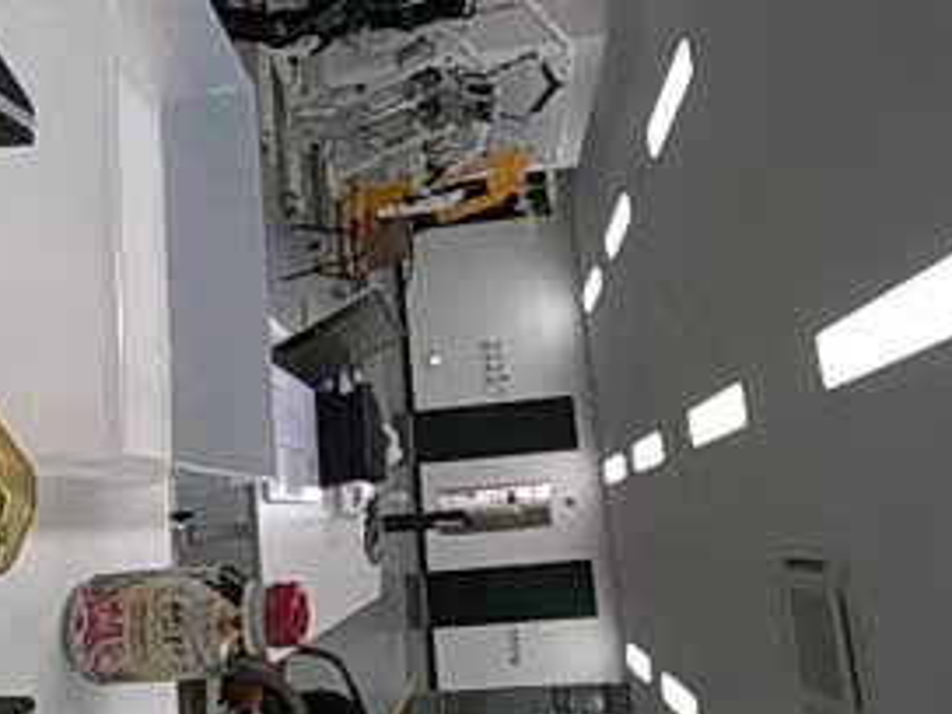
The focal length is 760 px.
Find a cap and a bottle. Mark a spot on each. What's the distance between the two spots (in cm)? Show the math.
Cap: pixel (288, 603), depth ≈ 44.3 cm
Bottle: pixel (159, 624), depth ≈ 42.3 cm
Gap in the image plane ≈ 7.0 cm
Depth gap = 44.3 − 42.3 = 2.0 cm
Distance = √(gap in the image plane² + depth gap²) = √(7.0² + 2.0²) = 7.3 cm
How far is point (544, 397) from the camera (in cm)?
734.7
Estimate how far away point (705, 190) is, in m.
4.840
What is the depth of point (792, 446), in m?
3.952
